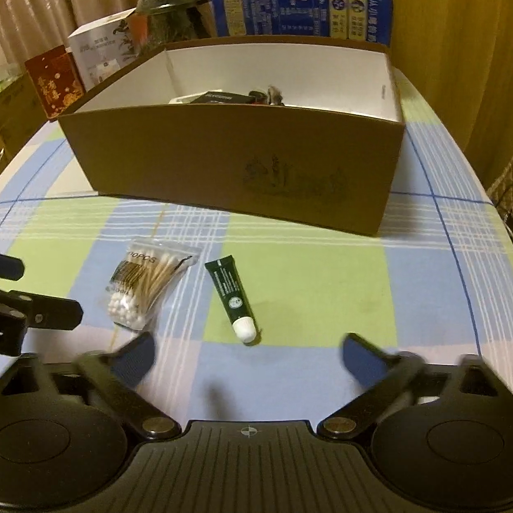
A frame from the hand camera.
With only a small cloth at hand, which would be easier to cover completely, the green tube or the brown box @ [316, 161]?
A: the brown box
B: the green tube
-> B
If the left arm grips the brown box @ [316, 161] across its width and the right arm grips the green tube the same way, which arm's gripper is open narrower, left arm or right arm?
A: right arm
B: left arm
-> A
